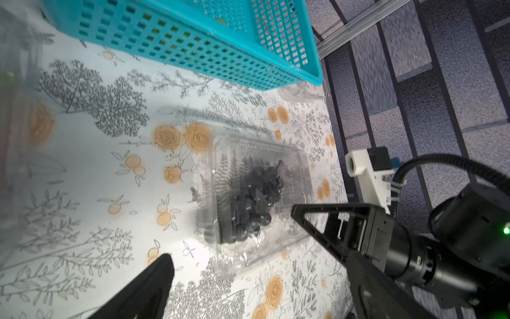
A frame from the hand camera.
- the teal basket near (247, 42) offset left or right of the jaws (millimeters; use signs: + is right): -10
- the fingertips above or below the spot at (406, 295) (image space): above
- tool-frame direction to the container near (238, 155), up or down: down
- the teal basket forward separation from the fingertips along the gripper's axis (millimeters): 135
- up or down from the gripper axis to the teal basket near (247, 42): up
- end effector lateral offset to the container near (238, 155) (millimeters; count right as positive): -29
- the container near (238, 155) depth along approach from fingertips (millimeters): 184
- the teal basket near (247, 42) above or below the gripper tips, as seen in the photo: above
